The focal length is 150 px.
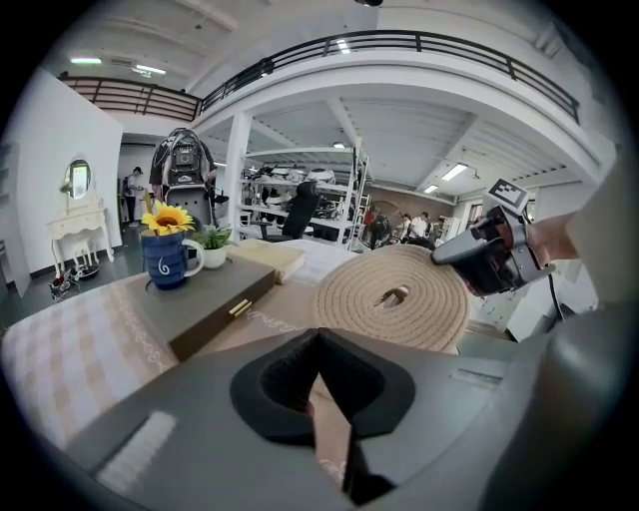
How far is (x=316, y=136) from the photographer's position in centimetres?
315.1

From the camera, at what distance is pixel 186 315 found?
14.9 centimetres

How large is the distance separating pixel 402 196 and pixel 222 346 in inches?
250.93

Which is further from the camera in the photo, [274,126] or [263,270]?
[274,126]

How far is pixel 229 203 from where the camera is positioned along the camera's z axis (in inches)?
90.14

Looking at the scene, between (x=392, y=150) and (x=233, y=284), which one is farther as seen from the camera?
(x=392, y=150)

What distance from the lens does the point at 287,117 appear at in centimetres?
238.4

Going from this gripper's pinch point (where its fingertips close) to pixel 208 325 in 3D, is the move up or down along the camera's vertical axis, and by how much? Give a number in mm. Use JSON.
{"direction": "down", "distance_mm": 45}

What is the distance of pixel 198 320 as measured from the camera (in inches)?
5.92

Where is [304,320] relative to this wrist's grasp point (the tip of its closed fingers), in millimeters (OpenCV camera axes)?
(-35, 67, 147)

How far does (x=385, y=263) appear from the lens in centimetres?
22.8

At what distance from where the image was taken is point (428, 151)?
2.497m

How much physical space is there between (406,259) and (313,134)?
4076 millimetres

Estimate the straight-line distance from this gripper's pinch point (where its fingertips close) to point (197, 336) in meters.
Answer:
0.178

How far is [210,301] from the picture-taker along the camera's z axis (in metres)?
0.188

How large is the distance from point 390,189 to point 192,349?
633.6cm

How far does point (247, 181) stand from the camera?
6.998 feet

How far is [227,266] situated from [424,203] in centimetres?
643.7

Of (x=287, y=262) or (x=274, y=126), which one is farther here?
(x=274, y=126)

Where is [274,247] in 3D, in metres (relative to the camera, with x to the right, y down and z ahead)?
(-0.146, -0.023, 0.476)

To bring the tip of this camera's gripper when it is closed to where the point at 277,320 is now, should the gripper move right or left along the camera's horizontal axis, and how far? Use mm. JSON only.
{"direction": "left", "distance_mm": 82}

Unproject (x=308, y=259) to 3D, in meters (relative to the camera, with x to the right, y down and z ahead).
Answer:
(-0.040, 0.021, 0.537)

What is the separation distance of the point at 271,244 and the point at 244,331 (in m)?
0.335

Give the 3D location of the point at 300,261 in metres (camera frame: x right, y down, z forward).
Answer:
(-0.057, 0.024, 0.443)

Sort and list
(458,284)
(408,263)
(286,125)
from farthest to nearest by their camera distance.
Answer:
(286,125) → (408,263) → (458,284)

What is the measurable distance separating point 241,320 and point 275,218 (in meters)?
2.836

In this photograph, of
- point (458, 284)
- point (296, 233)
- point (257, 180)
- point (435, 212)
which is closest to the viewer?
point (458, 284)
